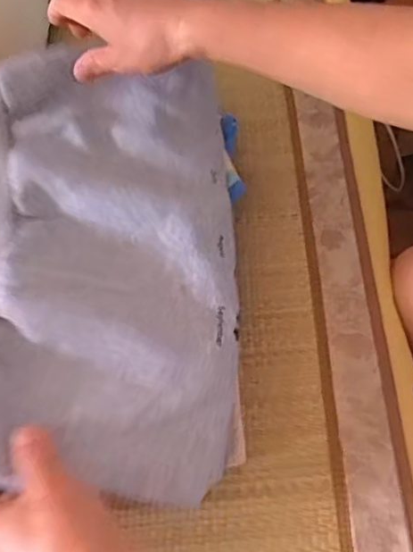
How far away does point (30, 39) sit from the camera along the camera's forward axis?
64.6 cm

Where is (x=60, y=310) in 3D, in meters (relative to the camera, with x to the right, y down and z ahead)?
(-0.099, 0.022, 0.426)

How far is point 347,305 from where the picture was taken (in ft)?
1.620

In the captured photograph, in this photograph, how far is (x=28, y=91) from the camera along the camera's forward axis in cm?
49.8

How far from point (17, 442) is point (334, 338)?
0.824 feet

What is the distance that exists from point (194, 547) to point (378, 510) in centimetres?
13.8

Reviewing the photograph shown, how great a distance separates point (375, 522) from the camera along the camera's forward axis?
41.5 centimetres

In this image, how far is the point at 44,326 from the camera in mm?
428

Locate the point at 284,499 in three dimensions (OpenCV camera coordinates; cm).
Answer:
(6.2, 16.8, 43.6)

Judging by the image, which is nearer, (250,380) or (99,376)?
(99,376)

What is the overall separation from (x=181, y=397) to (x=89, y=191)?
18.0 cm

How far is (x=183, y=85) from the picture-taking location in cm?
52.1

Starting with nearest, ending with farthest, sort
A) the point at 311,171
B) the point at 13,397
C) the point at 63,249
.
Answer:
the point at 13,397, the point at 63,249, the point at 311,171

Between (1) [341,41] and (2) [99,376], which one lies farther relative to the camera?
(2) [99,376]

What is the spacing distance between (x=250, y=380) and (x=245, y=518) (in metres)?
0.104

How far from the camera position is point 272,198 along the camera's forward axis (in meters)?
0.553

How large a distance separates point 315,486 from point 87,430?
0.174 meters

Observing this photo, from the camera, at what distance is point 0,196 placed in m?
0.469

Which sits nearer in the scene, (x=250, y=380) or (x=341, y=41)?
(x=341, y=41)

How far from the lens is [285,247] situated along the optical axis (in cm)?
52.8

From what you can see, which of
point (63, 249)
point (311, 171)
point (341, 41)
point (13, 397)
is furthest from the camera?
point (311, 171)

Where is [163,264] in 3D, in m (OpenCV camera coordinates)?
(-0.031, -0.011, 0.459)

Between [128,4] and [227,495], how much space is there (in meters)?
0.378
